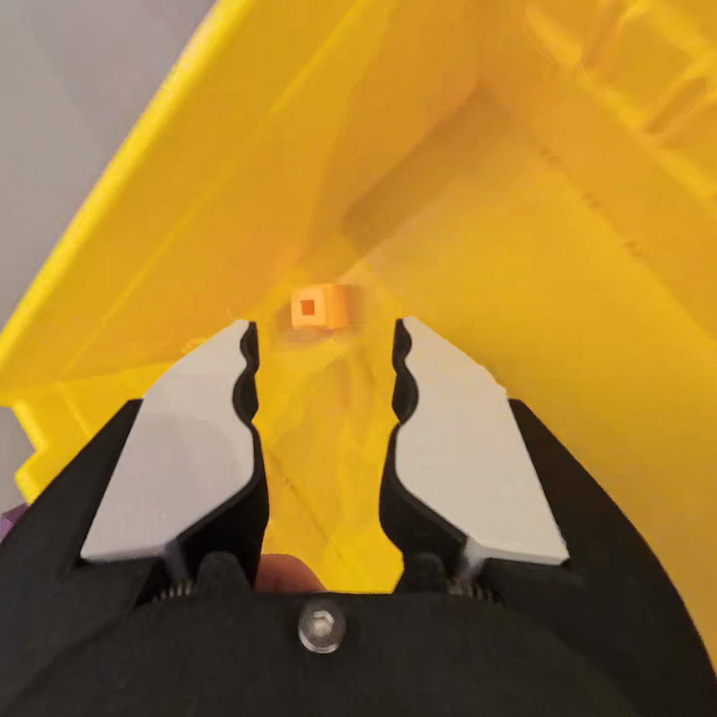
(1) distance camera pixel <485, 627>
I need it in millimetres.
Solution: 51 mm
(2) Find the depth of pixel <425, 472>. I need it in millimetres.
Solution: 75 mm
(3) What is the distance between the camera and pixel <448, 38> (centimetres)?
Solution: 12.4 cm
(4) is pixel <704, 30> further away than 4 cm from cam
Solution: yep
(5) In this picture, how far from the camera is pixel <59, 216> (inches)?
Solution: 9.5 in
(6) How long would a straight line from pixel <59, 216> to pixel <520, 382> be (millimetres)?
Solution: 295 mm
